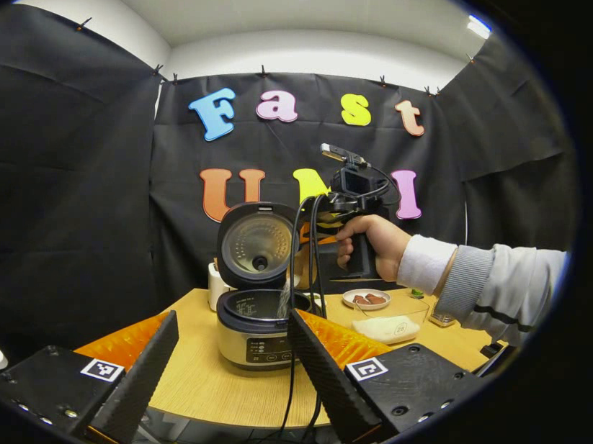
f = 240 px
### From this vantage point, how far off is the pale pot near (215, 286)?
69.3 cm

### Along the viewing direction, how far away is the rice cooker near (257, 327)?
37.4 cm

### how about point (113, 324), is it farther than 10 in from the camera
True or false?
true

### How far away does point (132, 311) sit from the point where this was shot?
80.2 cm

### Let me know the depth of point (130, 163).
81.5 cm

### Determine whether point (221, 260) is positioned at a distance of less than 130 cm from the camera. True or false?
true

